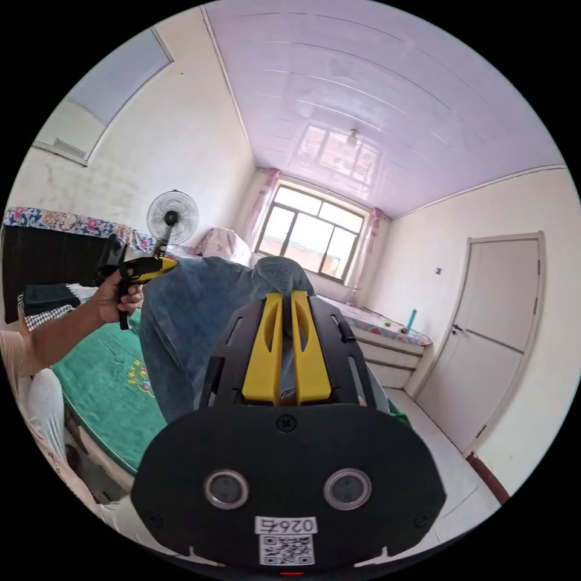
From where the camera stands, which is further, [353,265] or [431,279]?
[353,265]

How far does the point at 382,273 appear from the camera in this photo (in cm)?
350.4

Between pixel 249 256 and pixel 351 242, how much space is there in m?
2.459

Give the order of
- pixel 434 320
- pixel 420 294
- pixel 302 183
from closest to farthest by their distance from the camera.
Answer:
1. pixel 434 320
2. pixel 420 294
3. pixel 302 183

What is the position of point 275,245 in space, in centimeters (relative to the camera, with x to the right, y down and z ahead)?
(-39.6, -112.8, 383.3)

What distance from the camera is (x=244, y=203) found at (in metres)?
3.415

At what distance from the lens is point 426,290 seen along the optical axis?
6.829ft

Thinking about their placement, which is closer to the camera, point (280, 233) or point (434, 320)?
point (434, 320)

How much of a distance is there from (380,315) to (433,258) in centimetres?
149.2

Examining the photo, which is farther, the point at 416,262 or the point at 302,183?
the point at 302,183

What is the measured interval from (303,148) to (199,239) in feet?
8.011

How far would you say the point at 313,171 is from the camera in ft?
10.019

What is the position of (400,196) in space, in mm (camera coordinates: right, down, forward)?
(2170, -1953, 2667)

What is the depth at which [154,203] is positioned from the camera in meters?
0.991

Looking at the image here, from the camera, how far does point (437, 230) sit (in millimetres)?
2052

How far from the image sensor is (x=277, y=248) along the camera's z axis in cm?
384.6

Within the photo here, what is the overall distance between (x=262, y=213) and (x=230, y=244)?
134.4 cm

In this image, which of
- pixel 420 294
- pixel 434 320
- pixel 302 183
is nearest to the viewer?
pixel 434 320

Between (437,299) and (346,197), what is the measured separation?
3.066 m

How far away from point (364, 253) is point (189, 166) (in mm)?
3656

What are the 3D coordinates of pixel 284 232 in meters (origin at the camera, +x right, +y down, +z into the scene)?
(-0.186, -1.442, 3.801)

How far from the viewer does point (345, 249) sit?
12.859ft

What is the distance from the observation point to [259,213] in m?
3.426
